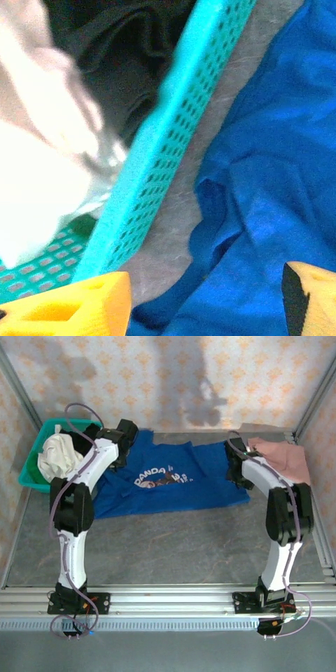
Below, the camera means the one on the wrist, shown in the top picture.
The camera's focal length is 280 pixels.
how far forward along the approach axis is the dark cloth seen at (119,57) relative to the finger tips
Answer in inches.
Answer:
Approximately 2.8 inches
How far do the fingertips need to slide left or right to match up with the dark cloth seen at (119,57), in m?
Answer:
Left 0.041 metres
